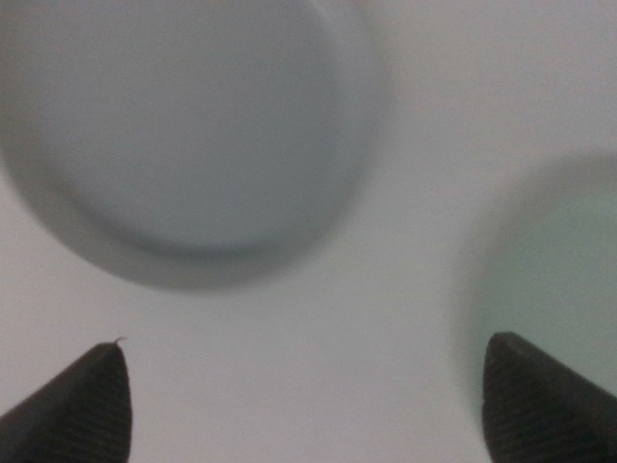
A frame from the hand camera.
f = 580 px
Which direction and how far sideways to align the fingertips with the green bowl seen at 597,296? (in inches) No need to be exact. 7 inches to the right
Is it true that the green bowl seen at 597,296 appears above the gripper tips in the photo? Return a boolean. True
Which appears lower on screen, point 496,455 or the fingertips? Point 496,455
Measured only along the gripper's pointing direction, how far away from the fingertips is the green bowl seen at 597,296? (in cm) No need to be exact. 19 centimetres
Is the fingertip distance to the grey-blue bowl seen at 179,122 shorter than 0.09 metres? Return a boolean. False
